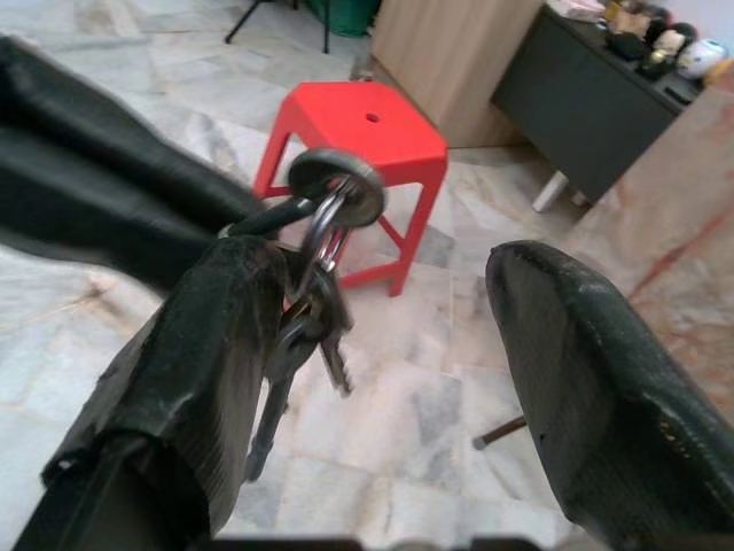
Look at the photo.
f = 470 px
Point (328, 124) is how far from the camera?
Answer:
82.6 centimetres.
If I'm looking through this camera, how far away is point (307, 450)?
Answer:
86.2 centimetres.
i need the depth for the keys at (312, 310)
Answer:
10.8 centimetres.
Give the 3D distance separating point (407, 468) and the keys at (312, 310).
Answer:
88.6 centimetres.
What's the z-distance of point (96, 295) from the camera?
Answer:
93.3 centimetres.
